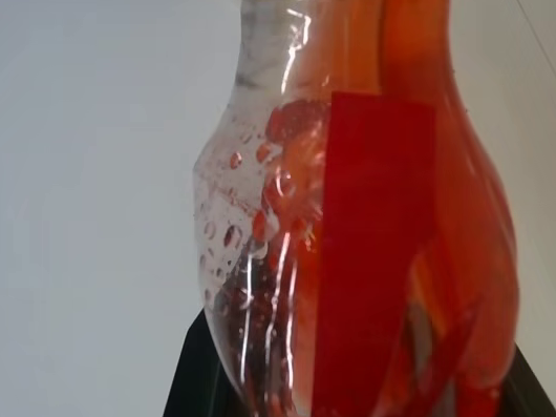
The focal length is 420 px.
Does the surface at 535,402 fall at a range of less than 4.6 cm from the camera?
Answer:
no
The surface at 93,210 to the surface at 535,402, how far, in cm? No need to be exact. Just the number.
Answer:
35
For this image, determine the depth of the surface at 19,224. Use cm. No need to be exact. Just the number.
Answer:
35
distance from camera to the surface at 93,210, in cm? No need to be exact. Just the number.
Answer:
36
